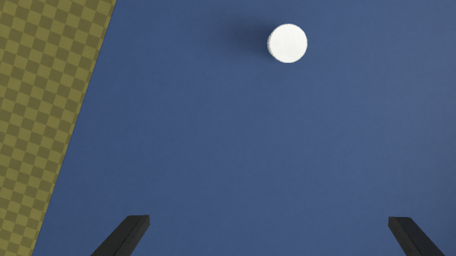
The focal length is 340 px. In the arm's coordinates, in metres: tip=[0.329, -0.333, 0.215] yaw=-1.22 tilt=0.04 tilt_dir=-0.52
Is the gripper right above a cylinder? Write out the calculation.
Cylinder: at (287, 43)
Where the gripper would land: (262, 96)
Error right in the picture ≈ 0.025 m
Error up in the picture ≈ 0.064 m
Picture right, in the arm's axes = (cos(yaw), sin(yaw)) = (cos(-1.22), sin(-1.22)) = (0.344, -0.939)
Picture up, in the arm's axes = (-sin(yaw), cos(yaw)) = (0.939, 0.344)
Move = error right × picture right + error up × picture up = 0.025 × (0.344, -0.939) + 0.064 × (0.939, 0.344) = (0.069, -0.001) m
Target = tip + move = (0.329, -0.333) + (0.069, -0.001) = (0.398, -0.334) m
Distance to move = √(0.069² + (-0.001)²) = 0.069 m
Lined up (within 0.02 m)? 0.069 ≥ 0.02, so no
